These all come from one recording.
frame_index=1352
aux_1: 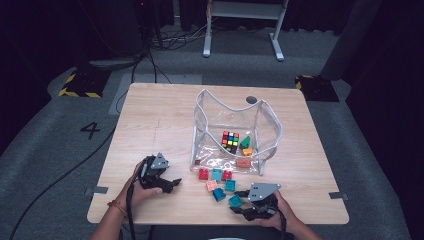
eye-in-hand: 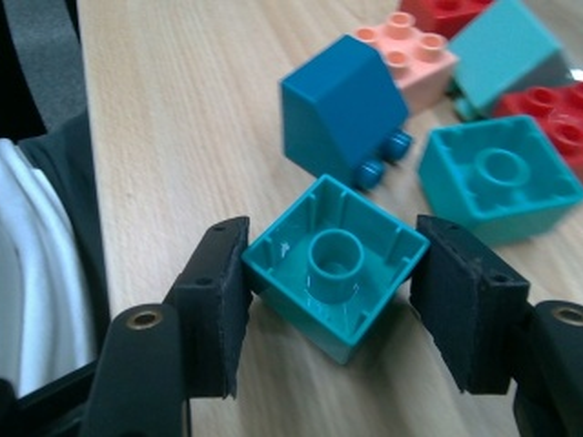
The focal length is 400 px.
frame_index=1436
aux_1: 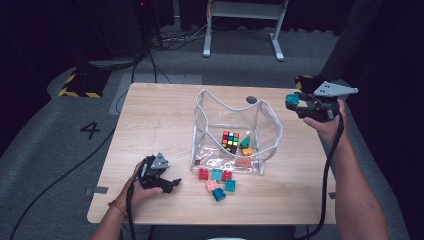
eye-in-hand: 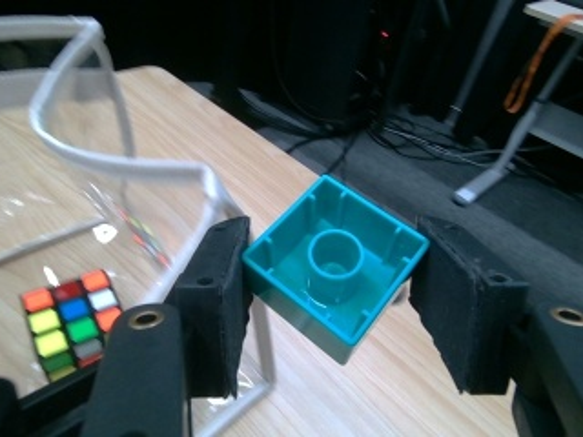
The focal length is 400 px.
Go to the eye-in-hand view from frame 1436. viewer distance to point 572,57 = 1422 mm
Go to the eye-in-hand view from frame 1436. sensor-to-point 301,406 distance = 306 mm
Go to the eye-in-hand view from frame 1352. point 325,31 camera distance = 178 mm
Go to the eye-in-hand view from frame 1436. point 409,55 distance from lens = 1463 mm
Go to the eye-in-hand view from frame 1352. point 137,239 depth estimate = 124 mm
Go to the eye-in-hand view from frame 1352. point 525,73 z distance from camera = 124 mm
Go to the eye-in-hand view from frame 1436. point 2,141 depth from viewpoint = 480 mm
